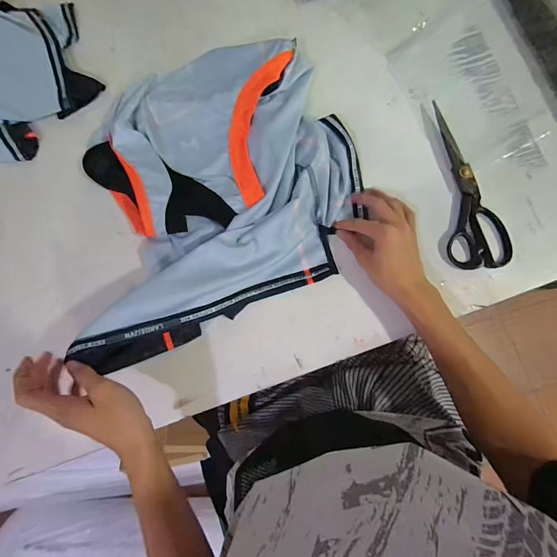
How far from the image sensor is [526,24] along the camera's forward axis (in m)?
0.44

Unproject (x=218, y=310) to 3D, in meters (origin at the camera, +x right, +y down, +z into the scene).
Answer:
(-0.080, 0.043, 0.419)

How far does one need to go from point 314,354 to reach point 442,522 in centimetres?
21.4

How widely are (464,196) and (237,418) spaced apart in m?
0.45

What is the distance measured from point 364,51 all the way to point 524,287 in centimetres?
41.3

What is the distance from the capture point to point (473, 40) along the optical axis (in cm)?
46.6

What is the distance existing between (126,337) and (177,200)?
0.636ft

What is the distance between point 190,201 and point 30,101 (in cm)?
32.0

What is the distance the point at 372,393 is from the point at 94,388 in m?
0.35

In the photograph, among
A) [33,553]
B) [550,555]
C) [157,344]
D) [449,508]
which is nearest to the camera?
[550,555]

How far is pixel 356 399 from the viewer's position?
0.45m

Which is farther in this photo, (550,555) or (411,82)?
(411,82)

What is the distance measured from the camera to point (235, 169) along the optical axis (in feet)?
1.50

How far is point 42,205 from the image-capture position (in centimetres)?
48.1

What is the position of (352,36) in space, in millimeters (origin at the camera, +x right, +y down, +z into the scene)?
(114, -374, 488)

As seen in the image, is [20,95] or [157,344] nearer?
[157,344]

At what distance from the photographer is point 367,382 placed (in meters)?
0.46

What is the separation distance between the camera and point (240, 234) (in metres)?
0.42

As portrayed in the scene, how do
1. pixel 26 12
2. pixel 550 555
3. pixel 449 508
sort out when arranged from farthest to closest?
pixel 26 12, pixel 449 508, pixel 550 555

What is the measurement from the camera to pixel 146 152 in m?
0.46

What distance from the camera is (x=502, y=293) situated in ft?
1.35

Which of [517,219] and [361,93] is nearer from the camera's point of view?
[517,219]

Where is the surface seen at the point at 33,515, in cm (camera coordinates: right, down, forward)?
(-84.0, 81.3, 108.0)
